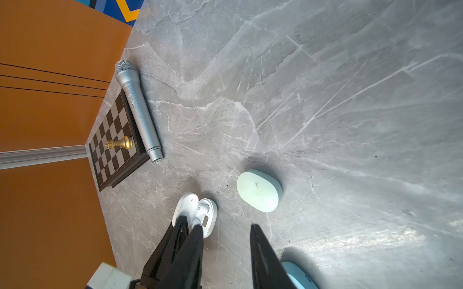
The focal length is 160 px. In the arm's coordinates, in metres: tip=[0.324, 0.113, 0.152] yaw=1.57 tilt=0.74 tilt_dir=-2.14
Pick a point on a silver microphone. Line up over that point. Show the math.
Silver microphone: at (127, 77)
Going straight down, the gripper lands at: (291, 173)
Offset right in the image ≈ -0.344 m
Offset up in the image ≈ 0.155 m
Image right, in the arm's axes = (cos(yaw), sin(yaw)) = (cos(1.57), sin(1.57)) = (0.001, 1.000)
Image up, in the arm's axes = (-sin(yaw), cos(yaw)) = (-1.000, 0.001)
Move = offset right × image right + offset up × image up = -0.344 × (0.001, 1.000) + 0.155 × (-1.000, 0.001) = (-0.155, -0.344) m
Target = tip + move = (0.324, 0.113) + (-0.155, -0.344) = (0.169, -0.231) m
Distance to move = √((-0.155)² + (-0.344)²) = 0.377 m
Lined up before moving (within 0.02 m)? 0.377 ≥ 0.02, so no
